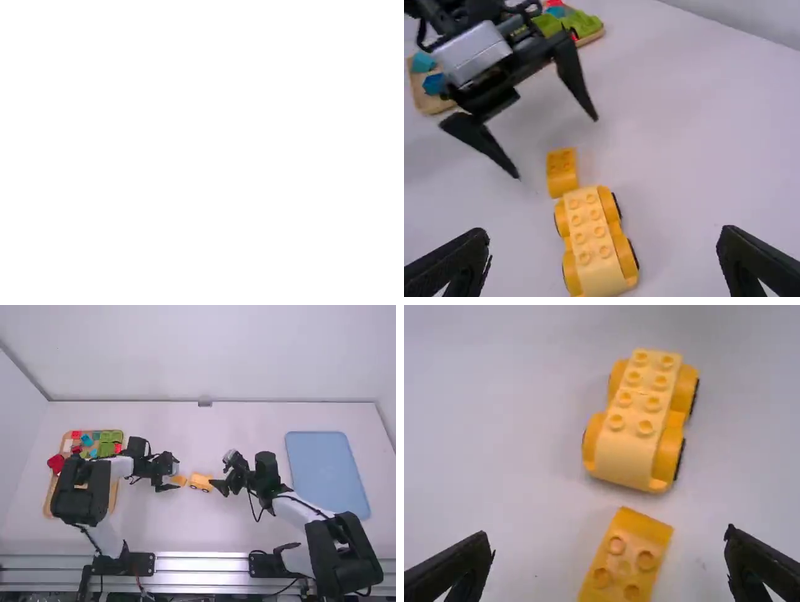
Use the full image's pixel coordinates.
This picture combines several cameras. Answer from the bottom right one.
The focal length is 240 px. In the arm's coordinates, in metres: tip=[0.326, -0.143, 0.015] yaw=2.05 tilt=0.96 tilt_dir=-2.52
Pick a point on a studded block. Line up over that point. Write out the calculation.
Studded block: pixel (625, 561)
Where the gripper would land: (621, 552)
Gap right in the picture ≈ 0.002 m
Gap up in the picture ≈ -0.005 m
Picture right, in the arm's axes = (cos(yaw), sin(yaw)) = (cos(2.05), sin(2.05)) = (-0.461, 0.887)
Picture up, in the arm's axes = (-sin(yaw), cos(yaw)) = (-0.887, -0.461)
Move = gap right · picture right + gap up · picture up = 0.002 · (-0.461, 0.887) + (-0.005) · (-0.887, -0.461) = (0.004, 0.004) m
New position = tip + move = (0.326, -0.143) + (0.004, 0.004) = (0.330, -0.139) m
Length of the move = √(0.004² + 0.004²) = 0.006 m
Lined up before moving (within 0.02 m)? 0.006 < 0.02, so yes
